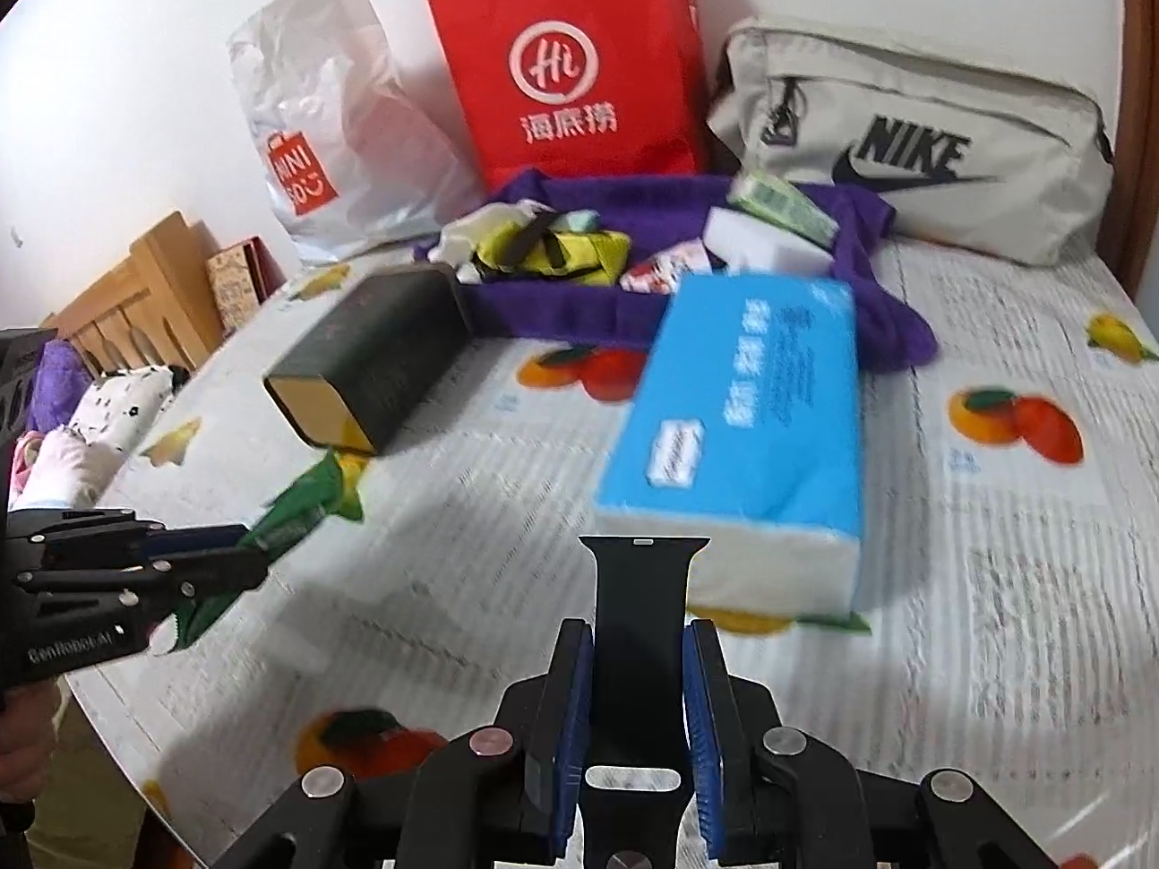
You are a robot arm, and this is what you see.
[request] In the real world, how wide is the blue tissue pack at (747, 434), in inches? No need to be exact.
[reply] 3 inches.
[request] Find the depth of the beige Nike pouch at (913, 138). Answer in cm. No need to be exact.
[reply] 32 centimeters.
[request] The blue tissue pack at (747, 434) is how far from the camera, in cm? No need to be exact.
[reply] 18 centimeters.
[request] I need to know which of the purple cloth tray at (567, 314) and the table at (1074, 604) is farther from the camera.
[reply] The purple cloth tray.
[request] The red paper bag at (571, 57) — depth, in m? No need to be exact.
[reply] 0.38 meters.
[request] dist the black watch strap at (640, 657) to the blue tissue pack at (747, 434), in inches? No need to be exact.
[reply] 4 inches.
